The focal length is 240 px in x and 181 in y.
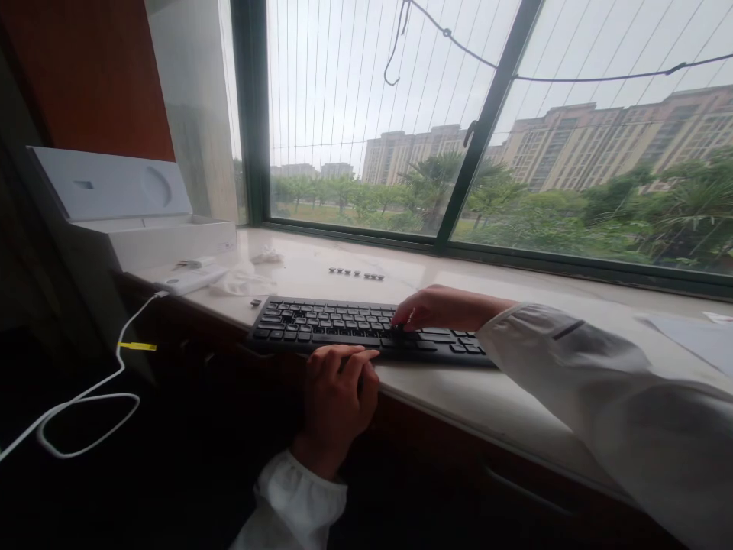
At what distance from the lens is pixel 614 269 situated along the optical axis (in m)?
0.814

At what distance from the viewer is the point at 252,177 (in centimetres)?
108.5

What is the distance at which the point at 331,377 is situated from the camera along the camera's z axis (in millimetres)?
262

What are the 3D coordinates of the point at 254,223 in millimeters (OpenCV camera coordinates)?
(-631, -385, 1219)

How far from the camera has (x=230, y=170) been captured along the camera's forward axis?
1764 millimetres

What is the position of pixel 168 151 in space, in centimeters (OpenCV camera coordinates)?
(-64.2, -53.3, 65.3)

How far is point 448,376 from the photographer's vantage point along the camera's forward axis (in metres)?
0.314

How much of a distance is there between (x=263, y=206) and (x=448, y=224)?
91.6 centimetres

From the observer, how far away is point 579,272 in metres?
0.871

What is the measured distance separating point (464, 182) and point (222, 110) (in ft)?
6.427

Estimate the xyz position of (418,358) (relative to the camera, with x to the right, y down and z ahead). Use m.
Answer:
(0.064, 0.146, 0.335)

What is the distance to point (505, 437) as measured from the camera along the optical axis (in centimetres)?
25.1

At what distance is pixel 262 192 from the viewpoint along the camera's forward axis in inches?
44.93

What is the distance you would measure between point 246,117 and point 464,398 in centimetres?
143.8

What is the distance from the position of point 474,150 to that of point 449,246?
386 mm

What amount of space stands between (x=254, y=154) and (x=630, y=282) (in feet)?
4.869

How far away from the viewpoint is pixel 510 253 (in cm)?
86.1

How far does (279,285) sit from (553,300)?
68.1cm
